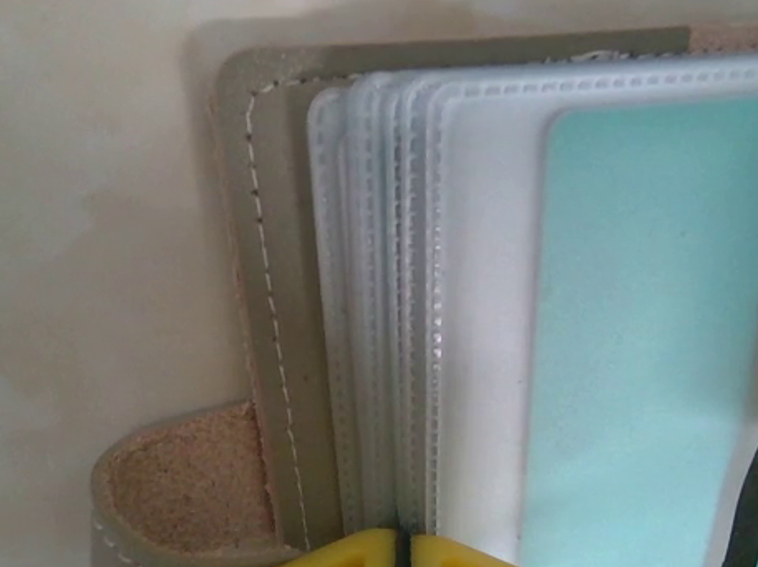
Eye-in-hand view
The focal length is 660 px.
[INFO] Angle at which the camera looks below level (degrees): 64 deg
